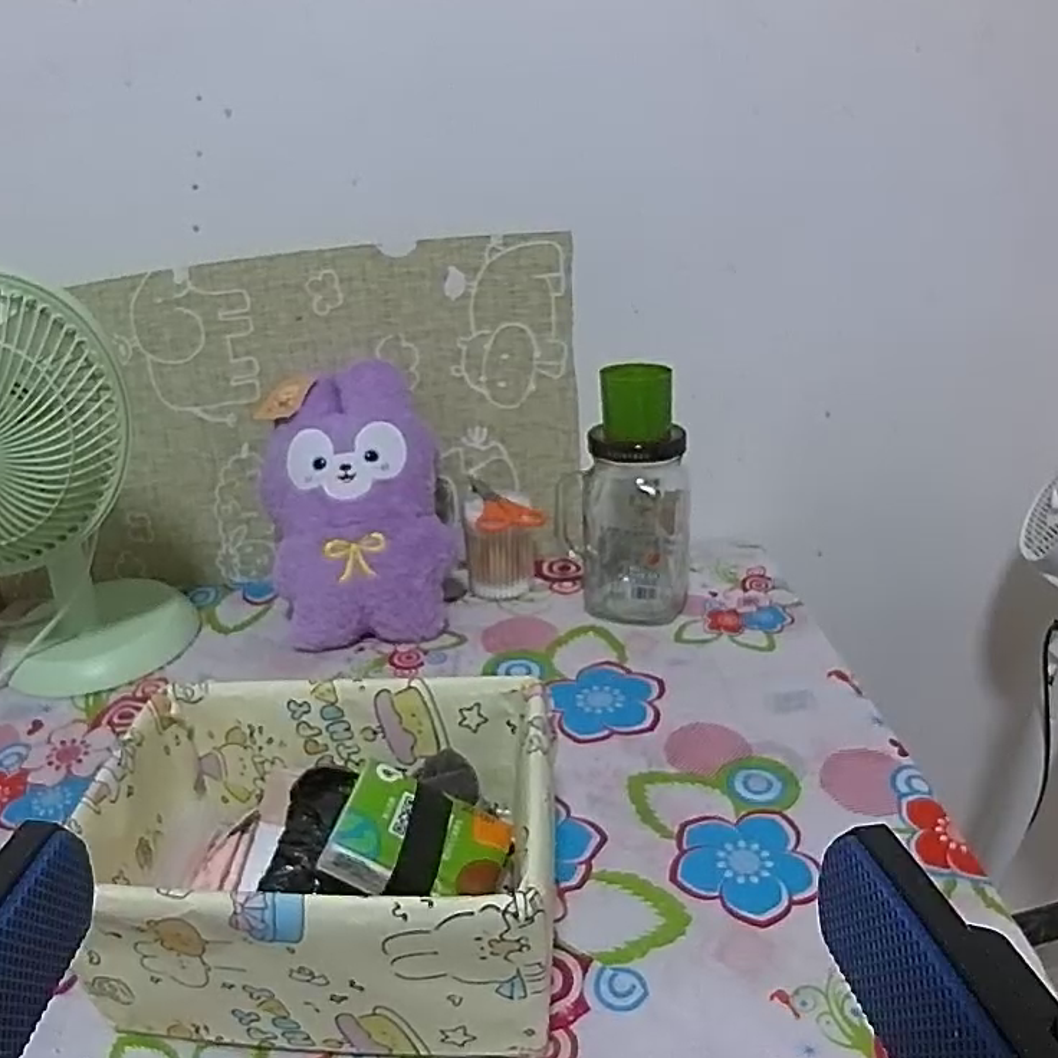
| width across the purple plush bunny | 5.0in |
| longest side of the purple plush bunny | 8.6in |
| the purple plush bunny depth | 25.5in |
| measured depth of the green packet | 14.5in |
